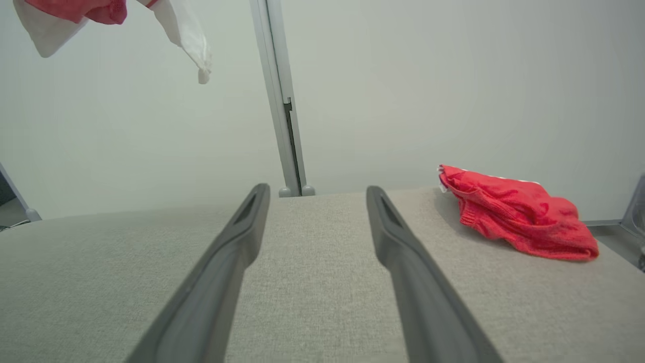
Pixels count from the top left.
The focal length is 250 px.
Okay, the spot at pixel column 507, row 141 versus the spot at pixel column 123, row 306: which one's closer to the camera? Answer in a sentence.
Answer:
Between the spot at pixel column 123, row 306 and the spot at pixel column 507, row 141, the nearer to the camera turns out to be the spot at pixel column 123, row 306.
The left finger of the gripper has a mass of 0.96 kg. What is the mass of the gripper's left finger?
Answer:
0.96 kg
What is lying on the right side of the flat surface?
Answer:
It is a folded, rumpled piece of red cloth.
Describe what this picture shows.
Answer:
Two grey gripper fingers point over a pale surface with a red cloth on the right, more red and white fabric hanging at the top left, and white panels behind.
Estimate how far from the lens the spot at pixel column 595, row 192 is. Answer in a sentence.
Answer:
The spot at pixel column 595, row 192 sits 686 mm from the camera.
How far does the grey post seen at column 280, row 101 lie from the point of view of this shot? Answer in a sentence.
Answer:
Relative to the camera, the grey post seen at column 280, row 101 sits at a depth of 637 mm.
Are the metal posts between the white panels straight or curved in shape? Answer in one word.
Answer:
Straight
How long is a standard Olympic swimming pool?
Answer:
50 metres
